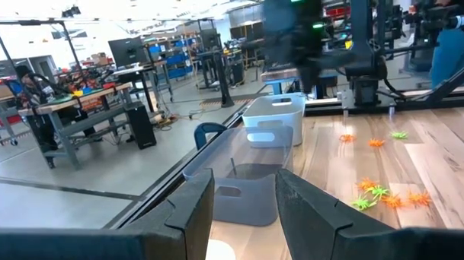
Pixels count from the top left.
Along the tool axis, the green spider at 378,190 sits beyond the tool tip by 8.8 in.
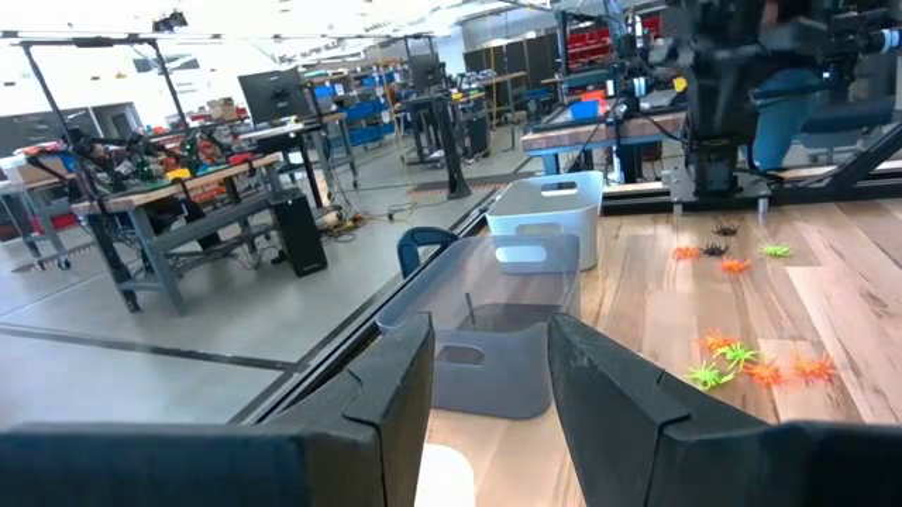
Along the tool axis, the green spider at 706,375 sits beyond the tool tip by 8.0 in.
